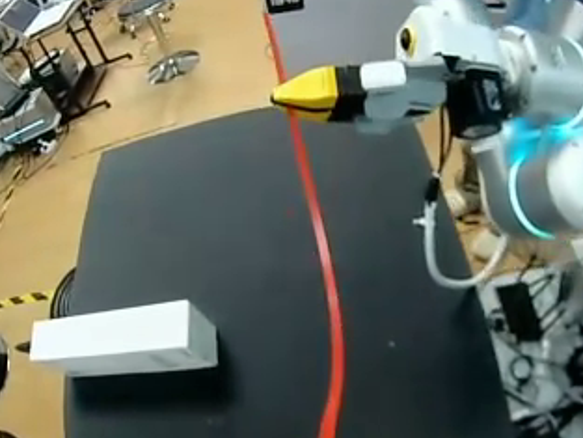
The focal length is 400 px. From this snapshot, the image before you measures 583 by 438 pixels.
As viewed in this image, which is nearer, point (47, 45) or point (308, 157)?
point (308, 157)

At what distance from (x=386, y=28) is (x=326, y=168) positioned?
4.193 feet

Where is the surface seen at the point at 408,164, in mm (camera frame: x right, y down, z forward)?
(209, -101, 688)

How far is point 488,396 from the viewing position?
44.9 centimetres

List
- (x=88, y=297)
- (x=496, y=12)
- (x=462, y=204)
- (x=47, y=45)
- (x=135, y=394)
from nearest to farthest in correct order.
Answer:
(x=135, y=394) → (x=88, y=297) → (x=462, y=204) → (x=496, y=12) → (x=47, y=45)

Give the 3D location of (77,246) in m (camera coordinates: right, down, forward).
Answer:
(-1.084, 0.103, 1.786)

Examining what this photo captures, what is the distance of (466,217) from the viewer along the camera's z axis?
1468 mm

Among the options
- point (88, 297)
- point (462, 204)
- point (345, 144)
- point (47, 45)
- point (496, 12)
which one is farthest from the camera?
point (47, 45)

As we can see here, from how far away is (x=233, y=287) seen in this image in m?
0.605

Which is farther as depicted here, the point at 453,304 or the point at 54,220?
the point at 54,220

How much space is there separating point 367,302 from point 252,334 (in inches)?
6.91

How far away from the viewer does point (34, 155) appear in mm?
2325

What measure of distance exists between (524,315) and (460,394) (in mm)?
844

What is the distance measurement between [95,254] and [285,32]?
53.87 inches

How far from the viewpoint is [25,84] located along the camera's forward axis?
7.603 ft

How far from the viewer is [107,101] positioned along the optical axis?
2.373m

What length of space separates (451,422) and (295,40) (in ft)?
5.493

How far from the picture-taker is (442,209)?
2.046 ft

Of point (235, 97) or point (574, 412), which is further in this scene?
point (235, 97)

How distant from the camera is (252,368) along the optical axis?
529 millimetres

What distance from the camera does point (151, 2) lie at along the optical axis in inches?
74.24

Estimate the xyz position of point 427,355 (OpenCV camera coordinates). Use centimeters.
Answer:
(18.7, 18.5, 49.8)

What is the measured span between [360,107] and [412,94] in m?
0.042
